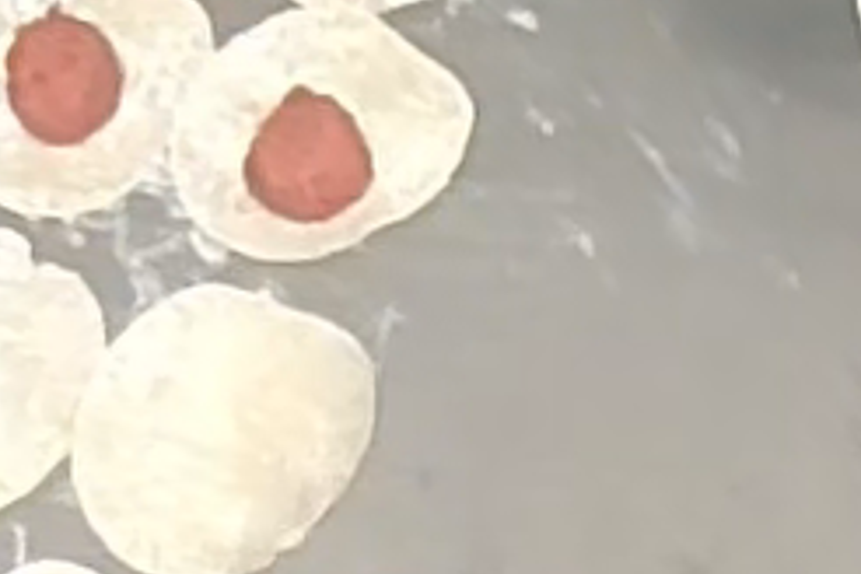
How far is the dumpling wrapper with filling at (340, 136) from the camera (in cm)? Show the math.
Opposite edges: (172, 136), (472, 136)
Actual size ≈ 8.8 cm
Size in the image = 472 − 172 = 300 px
Focal length ≈ 2100 px
Distance = focal length × actual size / size in the image = 2100 × 8.8 / 300 = 61.6 cm
